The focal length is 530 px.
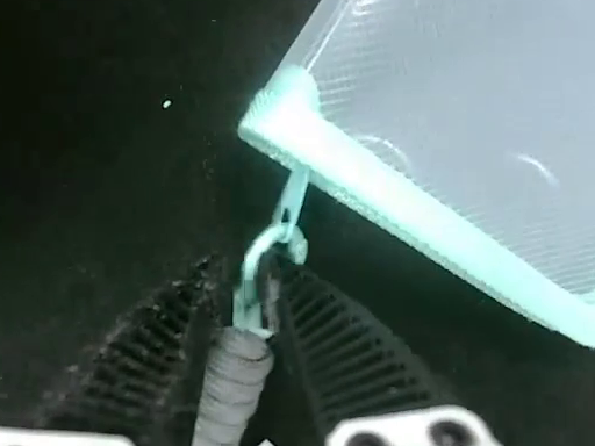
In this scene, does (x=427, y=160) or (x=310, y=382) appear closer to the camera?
(x=310, y=382)

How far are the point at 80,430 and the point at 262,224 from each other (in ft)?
0.234

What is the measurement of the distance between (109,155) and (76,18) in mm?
34

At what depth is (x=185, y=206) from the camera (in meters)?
0.135

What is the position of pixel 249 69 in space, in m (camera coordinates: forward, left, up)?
(0.133, 0.012, 0.039)

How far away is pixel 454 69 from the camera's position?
0.468 feet

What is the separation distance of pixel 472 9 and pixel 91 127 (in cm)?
10.4

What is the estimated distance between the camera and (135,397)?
0.287 feet

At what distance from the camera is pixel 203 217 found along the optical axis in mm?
136

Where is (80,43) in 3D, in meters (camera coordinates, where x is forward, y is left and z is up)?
(0.124, 0.052, 0.043)

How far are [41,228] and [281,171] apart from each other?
0.203 feet

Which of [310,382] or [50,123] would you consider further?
[50,123]

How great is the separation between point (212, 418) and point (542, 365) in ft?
0.319

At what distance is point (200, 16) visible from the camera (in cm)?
12.9

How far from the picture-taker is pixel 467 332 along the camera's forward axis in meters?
0.155

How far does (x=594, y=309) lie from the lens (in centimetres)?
14.6

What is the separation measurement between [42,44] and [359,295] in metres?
0.103

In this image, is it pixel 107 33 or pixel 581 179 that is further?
pixel 581 179

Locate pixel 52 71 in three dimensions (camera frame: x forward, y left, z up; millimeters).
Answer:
(124, 59, 37)

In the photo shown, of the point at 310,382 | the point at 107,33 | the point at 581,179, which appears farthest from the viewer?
the point at 581,179

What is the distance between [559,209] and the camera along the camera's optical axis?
15.5cm

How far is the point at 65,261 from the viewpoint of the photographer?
0.430ft

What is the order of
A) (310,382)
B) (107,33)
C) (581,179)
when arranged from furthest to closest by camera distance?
(581,179)
(107,33)
(310,382)
